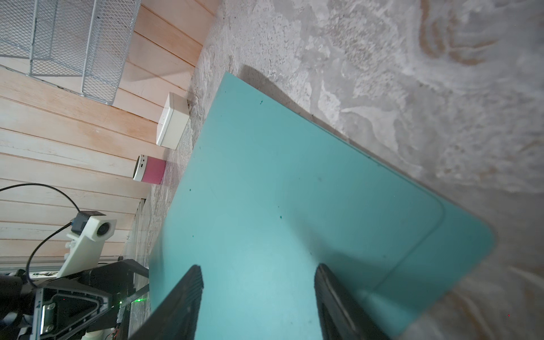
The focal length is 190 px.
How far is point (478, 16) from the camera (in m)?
0.073
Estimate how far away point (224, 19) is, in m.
0.353
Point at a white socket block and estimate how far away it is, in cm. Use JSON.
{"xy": [174, 117], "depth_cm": 38.2}
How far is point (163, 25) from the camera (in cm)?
45.7
